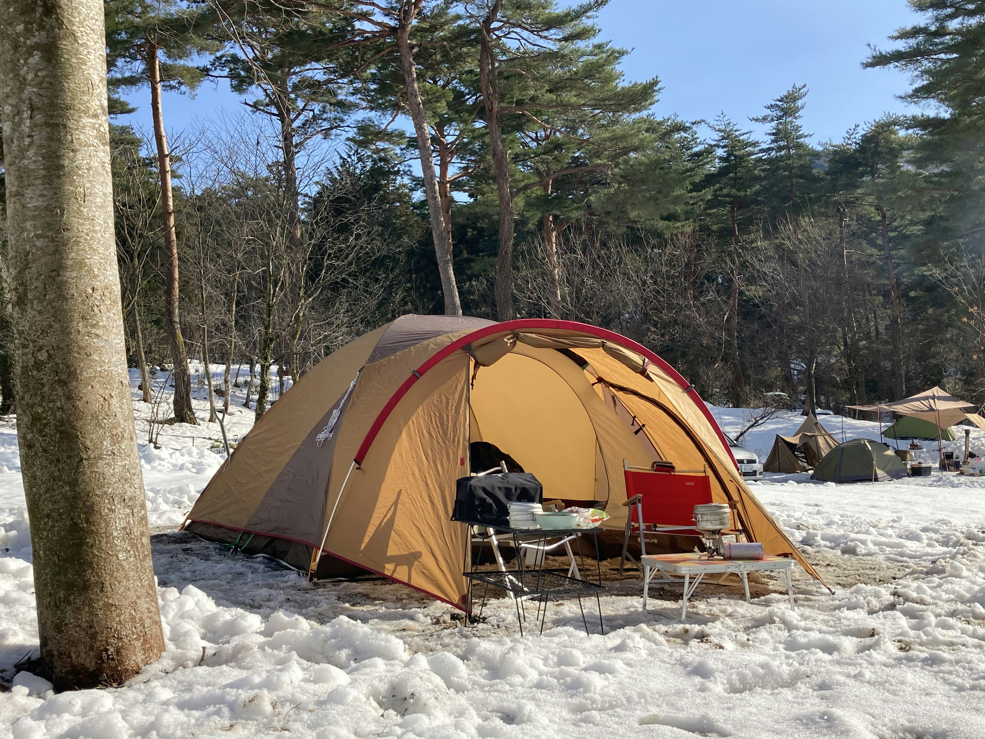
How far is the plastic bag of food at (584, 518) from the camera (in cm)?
490.2
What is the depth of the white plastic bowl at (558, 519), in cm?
469.1
